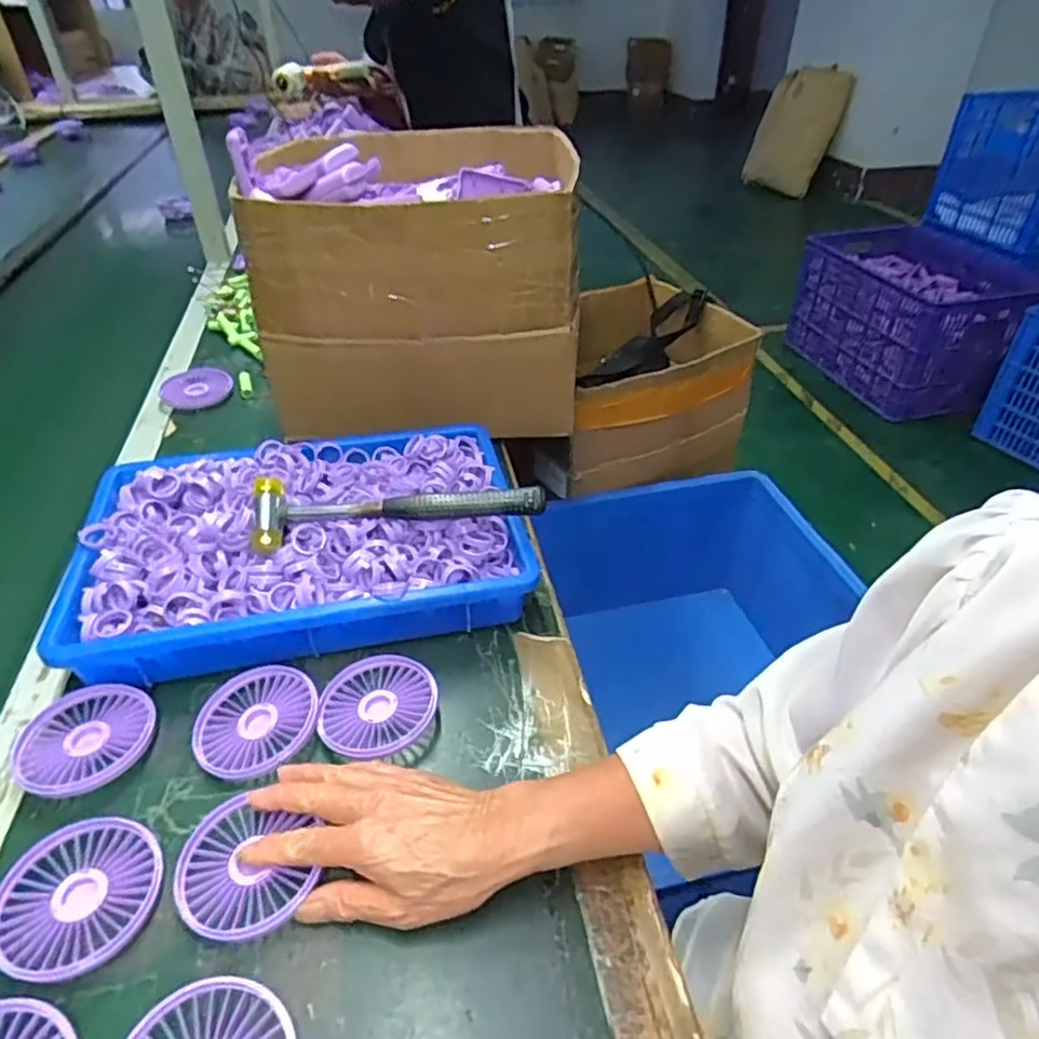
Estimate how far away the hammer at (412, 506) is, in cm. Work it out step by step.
Opposite edges: (253, 502), (542, 512)
True span across the line of sight ≈ 24.3 cm
Span in pixels = √((542 - 253)² + (512 - 502)²) = 289 px
Focal length ≈ 680 px
Depth = focal length × true span / span in pixels = 680 × 24.3 / 289 = 57.2 cm
